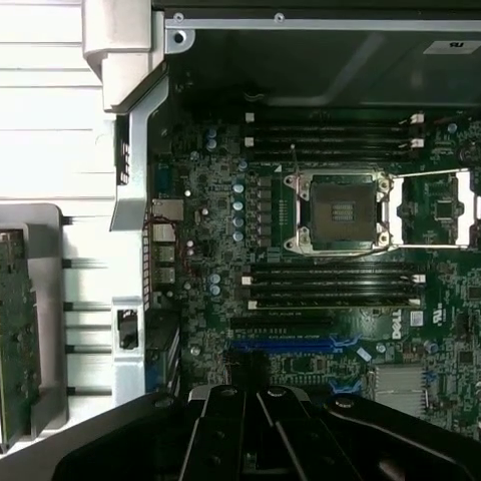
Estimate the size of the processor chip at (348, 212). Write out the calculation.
Physical size ~ 5.7 cm
Endpoints: (311, 212), (375, 212)
Apparent size = 375 - 311 = 64 px
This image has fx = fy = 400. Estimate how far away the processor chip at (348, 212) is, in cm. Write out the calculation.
Depth = focal length * physical size / apparent size = 400 * 5.7 / 64 = 35.6 cm
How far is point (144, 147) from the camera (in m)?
0.209
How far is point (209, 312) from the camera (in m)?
0.347
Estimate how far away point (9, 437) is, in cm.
29.2
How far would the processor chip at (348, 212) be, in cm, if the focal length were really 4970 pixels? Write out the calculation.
Depth = focal length * physical size / apparent size = 4970 * 5.7 / 64 = 442.6 cm
